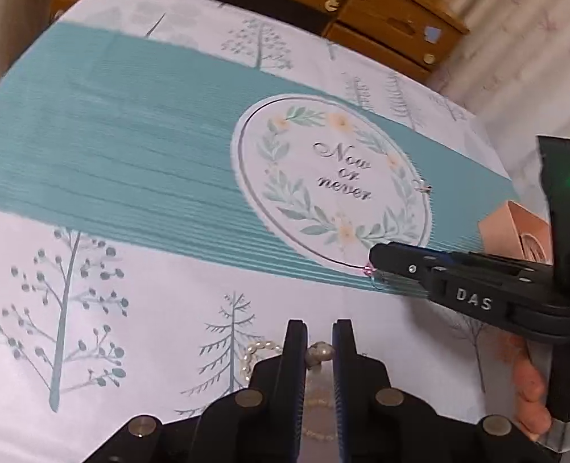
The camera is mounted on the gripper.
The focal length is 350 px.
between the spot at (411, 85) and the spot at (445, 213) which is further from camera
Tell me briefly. The more distant is the spot at (411, 85).
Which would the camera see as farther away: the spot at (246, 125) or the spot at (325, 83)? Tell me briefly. The spot at (325, 83) is further away.
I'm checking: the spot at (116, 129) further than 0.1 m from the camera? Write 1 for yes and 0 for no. 1
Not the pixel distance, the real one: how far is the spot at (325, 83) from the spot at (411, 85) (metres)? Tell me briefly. Around 0.195 m.
